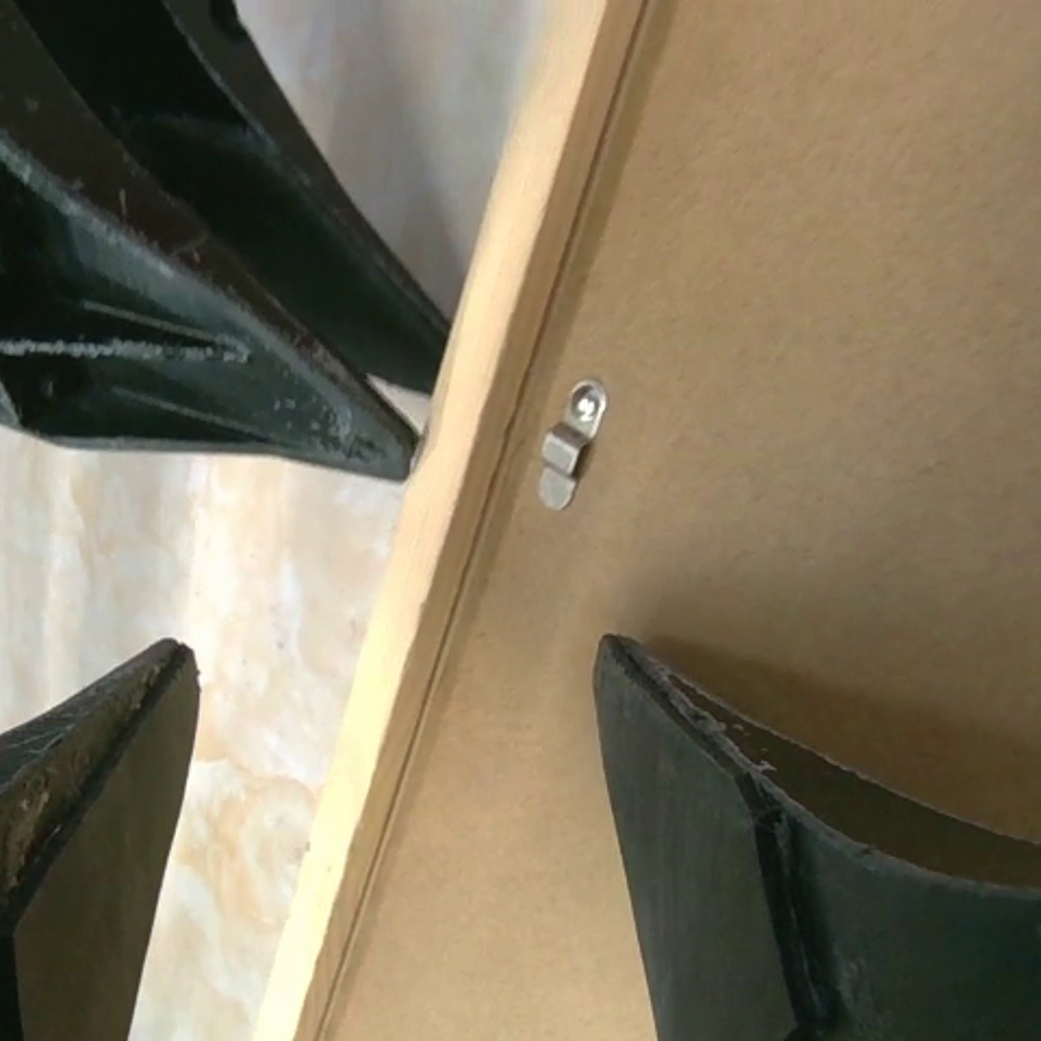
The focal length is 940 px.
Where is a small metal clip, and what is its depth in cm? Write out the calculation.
Position in the image: (564, 445)
Edge pixels: (545, 503), (592, 380)
Apparent size = sqrt((592 - 545)^2 + (503 - 380)^2) = 132 px
Real size: about 2.3 cm
Depth = focal length * real size / apparent size = 940 * 2.3 / 132 = 16.4 cm
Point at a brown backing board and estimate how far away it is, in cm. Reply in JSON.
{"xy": [946, 313], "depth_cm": 11.3}
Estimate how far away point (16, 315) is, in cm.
17.3
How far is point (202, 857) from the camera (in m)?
0.310
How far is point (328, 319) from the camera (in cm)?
19.1
